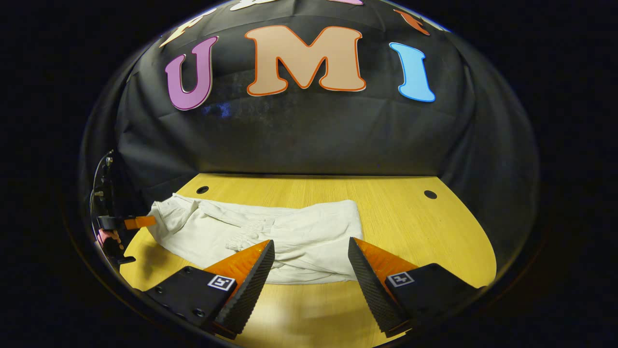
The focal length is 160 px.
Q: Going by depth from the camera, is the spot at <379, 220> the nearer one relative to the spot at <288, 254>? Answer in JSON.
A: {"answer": false}
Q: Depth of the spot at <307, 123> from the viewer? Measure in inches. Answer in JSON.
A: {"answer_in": 17.2}
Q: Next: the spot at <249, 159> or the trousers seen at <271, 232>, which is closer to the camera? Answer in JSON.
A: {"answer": "trousers seen at <271, 232>"}
